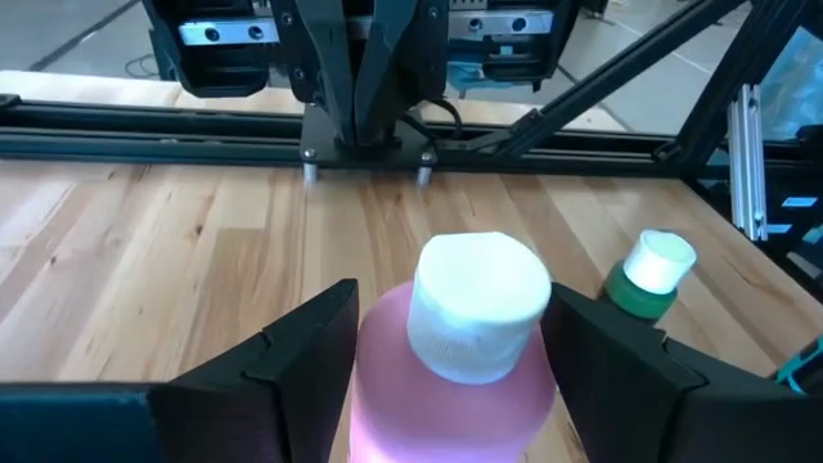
Prompt: Starting from the middle of the photo, should the arm slide left or right to touch the tiny bottle at (644, 277)?
Response: right

Prompt: A person stands across from the camera looking straight at it. To that person, is the tiny bottle at (644, 277) on the left or right side of the pink bottle at (455, 380)?
Response: left

Prompt: If the tiny bottle at (644, 277) were perfectly sharp in this shot, would any blur on the white cap at (481, 293) come from it being in front of the focus or behind the focus?
Response: in front of the focus

Prompt: Suppose someone insists the pink bottle at (455, 380) is not farther from the camera than the tiny bottle at (644, 277). Are they wrong or right?
Response: right

